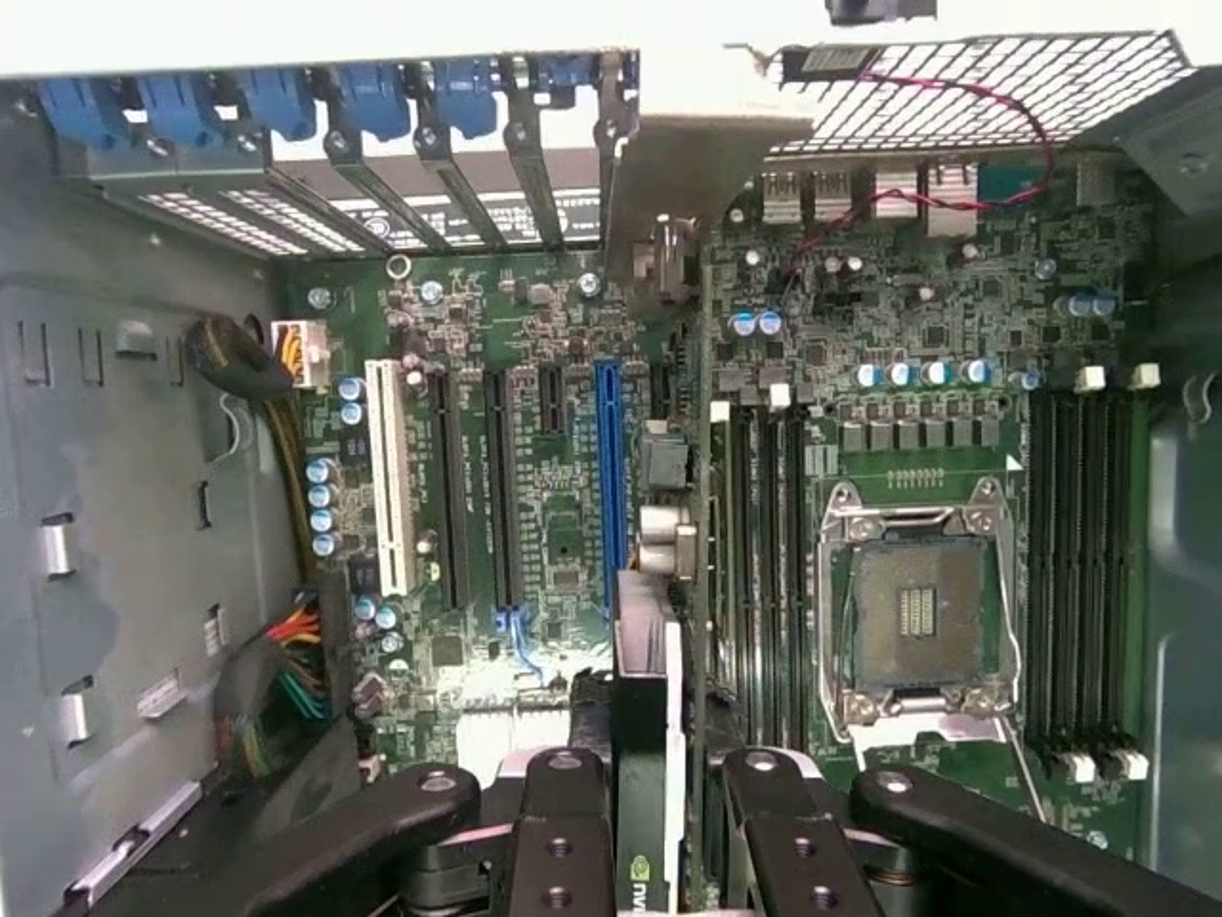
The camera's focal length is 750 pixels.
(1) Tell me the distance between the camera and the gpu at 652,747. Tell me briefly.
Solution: I'd say 122 mm.
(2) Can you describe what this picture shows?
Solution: A black gripper is holding a card over the inside of an open computer case, where a green circuit board with slots and cables can be seen.
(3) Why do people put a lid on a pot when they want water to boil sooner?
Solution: The lid keeps heat and steam from escaping, so the water heats up faster.
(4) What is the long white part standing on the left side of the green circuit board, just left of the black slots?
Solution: It is a white expansion card slot.
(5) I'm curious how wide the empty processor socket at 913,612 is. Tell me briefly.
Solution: Probably around 48 mm.
